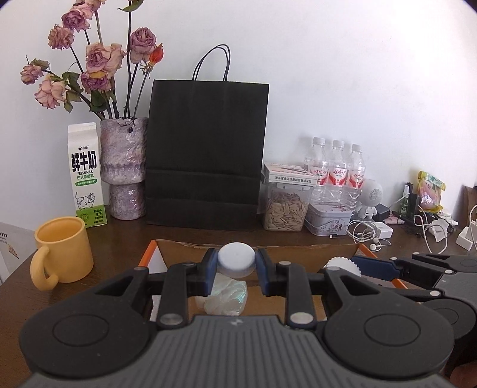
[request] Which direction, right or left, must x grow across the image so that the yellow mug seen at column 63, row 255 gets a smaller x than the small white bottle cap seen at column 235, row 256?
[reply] Right
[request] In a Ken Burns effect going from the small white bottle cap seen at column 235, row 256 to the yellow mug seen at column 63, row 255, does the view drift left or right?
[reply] Left
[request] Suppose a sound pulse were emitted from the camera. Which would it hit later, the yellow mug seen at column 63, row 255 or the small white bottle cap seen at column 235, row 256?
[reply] The yellow mug
